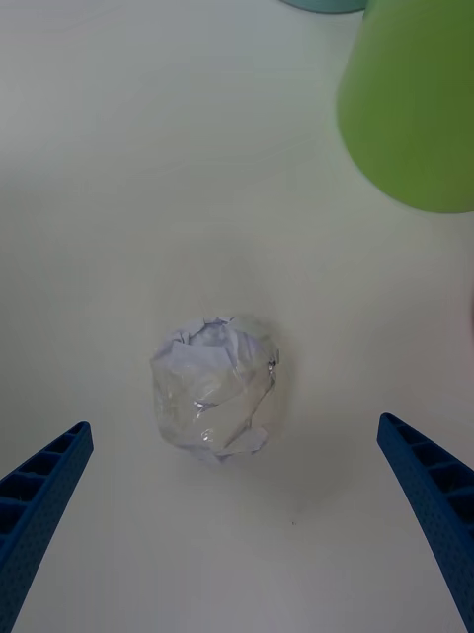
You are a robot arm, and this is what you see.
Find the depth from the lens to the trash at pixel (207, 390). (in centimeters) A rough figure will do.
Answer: Around 18 centimeters.
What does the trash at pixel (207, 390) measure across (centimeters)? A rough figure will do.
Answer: Around 6 centimeters.
